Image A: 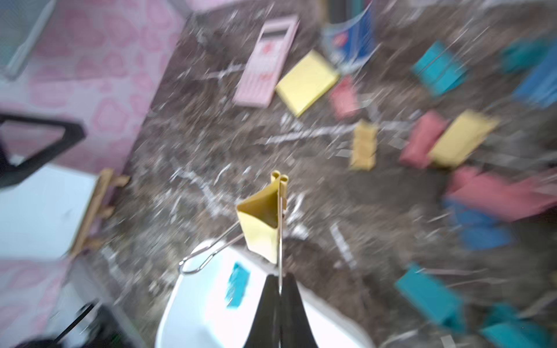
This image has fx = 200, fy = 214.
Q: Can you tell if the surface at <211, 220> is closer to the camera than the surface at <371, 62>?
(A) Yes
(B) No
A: (B)
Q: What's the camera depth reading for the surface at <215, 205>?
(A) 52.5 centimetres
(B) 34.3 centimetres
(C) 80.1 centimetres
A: (B)
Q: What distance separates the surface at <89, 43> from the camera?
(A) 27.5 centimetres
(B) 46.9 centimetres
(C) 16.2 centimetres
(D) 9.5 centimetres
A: (B)
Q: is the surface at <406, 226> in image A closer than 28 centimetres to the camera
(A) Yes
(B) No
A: (A)
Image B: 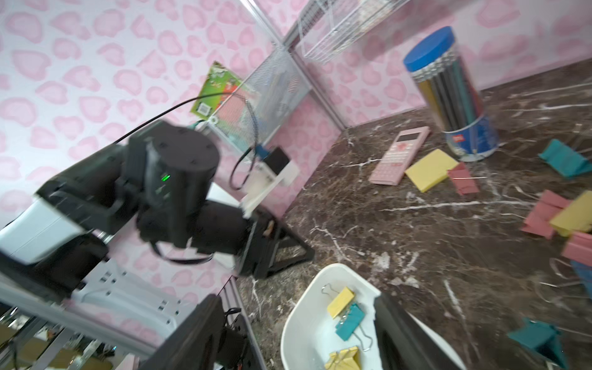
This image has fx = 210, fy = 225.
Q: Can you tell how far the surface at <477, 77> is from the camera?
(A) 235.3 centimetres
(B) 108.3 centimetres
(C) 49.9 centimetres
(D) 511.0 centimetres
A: (C)
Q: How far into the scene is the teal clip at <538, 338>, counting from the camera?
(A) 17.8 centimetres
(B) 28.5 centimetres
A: (A)
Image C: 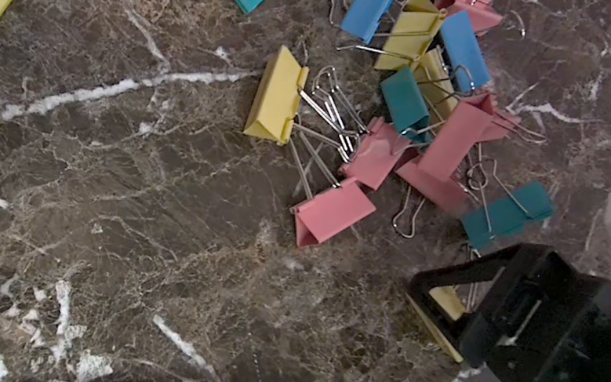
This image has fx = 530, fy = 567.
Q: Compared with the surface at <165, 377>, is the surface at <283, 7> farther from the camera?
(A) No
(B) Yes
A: (B)
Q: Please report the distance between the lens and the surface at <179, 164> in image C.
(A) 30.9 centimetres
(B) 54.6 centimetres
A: (A)
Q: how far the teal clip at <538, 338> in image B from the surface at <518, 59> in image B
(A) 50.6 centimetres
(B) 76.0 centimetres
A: (A)
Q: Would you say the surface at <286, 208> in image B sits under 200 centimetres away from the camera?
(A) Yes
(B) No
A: (A)
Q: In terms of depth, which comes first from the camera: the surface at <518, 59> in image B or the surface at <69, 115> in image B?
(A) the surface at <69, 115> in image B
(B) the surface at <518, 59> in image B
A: (B)
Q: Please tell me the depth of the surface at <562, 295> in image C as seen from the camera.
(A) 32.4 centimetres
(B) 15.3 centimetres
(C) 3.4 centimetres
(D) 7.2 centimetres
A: (A)
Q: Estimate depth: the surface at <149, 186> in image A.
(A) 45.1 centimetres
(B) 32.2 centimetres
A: (A)
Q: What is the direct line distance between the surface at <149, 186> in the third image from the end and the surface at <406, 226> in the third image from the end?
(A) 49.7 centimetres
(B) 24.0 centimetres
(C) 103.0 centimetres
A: (A)
